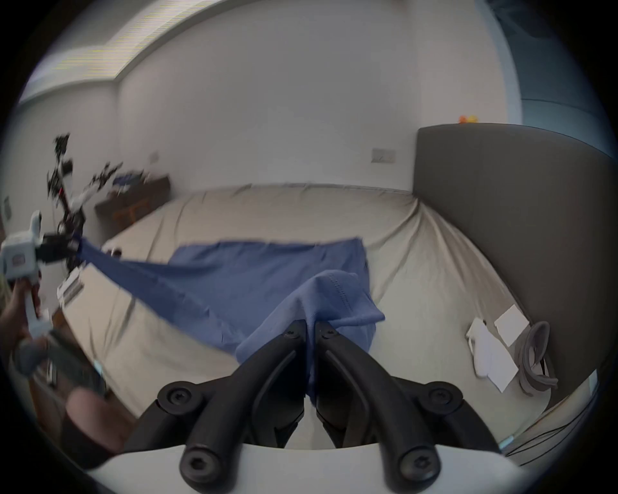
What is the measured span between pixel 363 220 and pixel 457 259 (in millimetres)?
414

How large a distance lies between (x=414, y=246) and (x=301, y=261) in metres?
0.39

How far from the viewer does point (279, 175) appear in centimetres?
134.0

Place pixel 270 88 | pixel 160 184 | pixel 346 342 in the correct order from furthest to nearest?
pixel 160 184, pixel 270 88, pixel 346 342

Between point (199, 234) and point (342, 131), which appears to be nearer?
point (199, 234)

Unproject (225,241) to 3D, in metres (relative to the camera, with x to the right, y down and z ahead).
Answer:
(-0.302, -0.022, 0.623)

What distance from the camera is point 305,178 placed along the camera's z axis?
4.367 feet

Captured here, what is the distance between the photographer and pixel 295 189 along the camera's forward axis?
1.21 meters

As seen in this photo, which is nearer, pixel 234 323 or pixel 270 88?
pixel 234 323

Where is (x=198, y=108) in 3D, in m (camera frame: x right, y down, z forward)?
(-0.933, -1.174, 1.060)

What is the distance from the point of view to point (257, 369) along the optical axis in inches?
2.43

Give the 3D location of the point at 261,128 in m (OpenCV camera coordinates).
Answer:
(-0.351, -0.888, 1.151)

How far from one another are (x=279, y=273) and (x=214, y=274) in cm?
18.6

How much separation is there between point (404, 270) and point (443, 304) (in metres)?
0.15

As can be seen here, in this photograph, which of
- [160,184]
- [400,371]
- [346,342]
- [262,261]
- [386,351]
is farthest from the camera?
[160,184]

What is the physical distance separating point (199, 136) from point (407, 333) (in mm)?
1833

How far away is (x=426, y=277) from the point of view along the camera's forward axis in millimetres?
432

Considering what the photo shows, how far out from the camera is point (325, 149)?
119.5 centimetres

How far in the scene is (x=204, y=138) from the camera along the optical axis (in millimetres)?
1211

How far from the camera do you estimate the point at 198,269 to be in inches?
18.32

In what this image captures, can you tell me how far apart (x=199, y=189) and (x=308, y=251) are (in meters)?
1.50

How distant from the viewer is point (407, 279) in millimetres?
434

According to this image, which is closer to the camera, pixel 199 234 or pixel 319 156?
pixel 199 234
